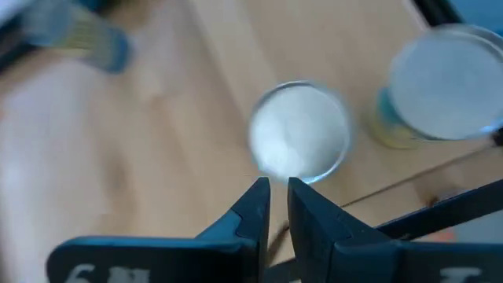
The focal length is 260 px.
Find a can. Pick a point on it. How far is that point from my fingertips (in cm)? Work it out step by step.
Where the fingertips would meet: pixel (277, 188), depth ≈ 11.0 cm
Can: pixel (331, 97), depth ≈ 17.0 cm
Forward = object depth - fingertip depth = 17.0 - 11.0 = 6.0 cm
Right of the fingertips ≈ 4.2 cm
Down from the fingertips ≈ -5.0 cm
Total distance = sqrt(forward^2 + right^2 + down^2) = sqrt(6.0^2 + 4.2^2 + (-5.0)^2) = 8.9 cm
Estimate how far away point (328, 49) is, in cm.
26.3
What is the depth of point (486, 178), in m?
0.26
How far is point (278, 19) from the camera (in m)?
0.28
